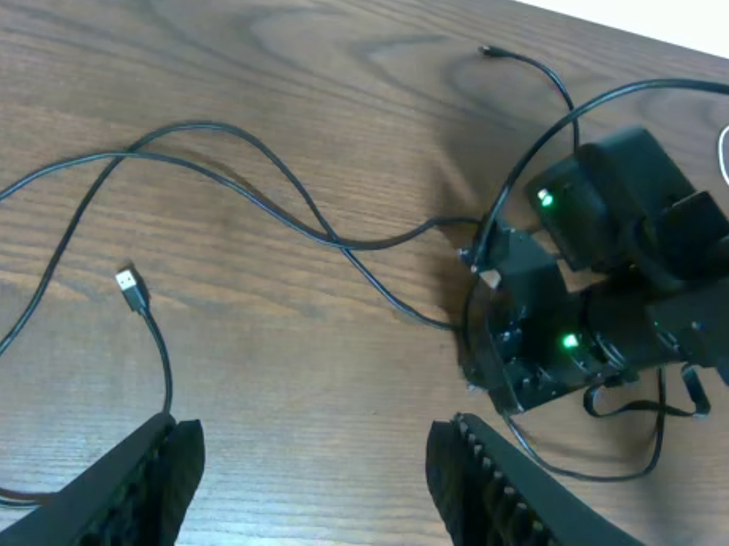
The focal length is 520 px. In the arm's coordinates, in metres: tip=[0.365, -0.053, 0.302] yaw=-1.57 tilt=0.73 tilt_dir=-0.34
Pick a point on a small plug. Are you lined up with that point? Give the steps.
Small plug: pixel (128, 279)
Spot straight below the gripper: (193, 390)
Error right in the picture ≈ -0.053 m
Error up in the picture ≈ 0.080 m
Picture right, in the arm's axes = (cos(yaw), sin(yaw)) = (cos(-1.57), sin(-1.57)) = (0.001, -1.000)
Picture up, in the arm's axes = (-sin(yaw), cos(yaw)) = (1.000, 0.001)
Move = error right × picture right + error up × picture up = -0.053 × (0.001, -1.000) + 0.080 × (1.000, 0.001) = (0.080, 0.053) m
Target = tip + move = (0.365, -0.053) + (0.080, 0.053) = (0.445, 0.000) m
Distance to move = √(0.080² + 0.053²) = 0.096 m
Lined up (within 0.02 m)? 0.096 ≥ 0.02, so no
